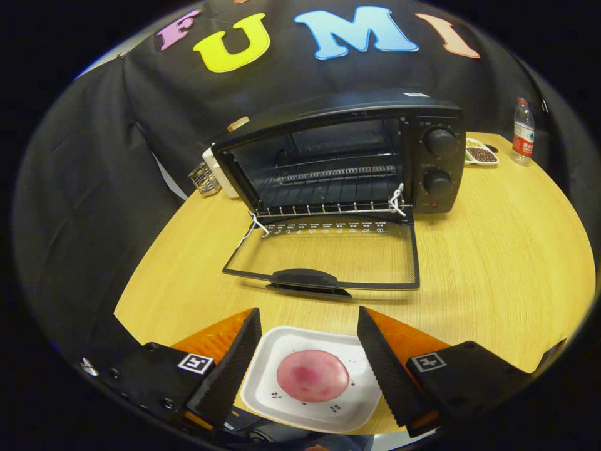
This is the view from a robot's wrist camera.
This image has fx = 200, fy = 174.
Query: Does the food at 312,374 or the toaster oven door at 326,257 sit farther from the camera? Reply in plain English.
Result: That would be the toaster oven door.
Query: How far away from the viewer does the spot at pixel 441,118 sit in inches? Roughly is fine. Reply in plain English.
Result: Roughly 6 in.
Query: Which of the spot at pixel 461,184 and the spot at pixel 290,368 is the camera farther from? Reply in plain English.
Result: The spot at pixel 461,184 lies farther out.
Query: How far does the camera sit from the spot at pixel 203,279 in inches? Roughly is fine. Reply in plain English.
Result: Around 13 in.
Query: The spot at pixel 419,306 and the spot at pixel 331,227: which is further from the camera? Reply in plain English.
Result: That would be the spot at pixel 331,227.
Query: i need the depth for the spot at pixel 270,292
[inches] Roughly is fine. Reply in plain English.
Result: Approximately 11 in.
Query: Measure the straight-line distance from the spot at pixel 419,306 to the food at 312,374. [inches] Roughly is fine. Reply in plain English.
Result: About 6 in.
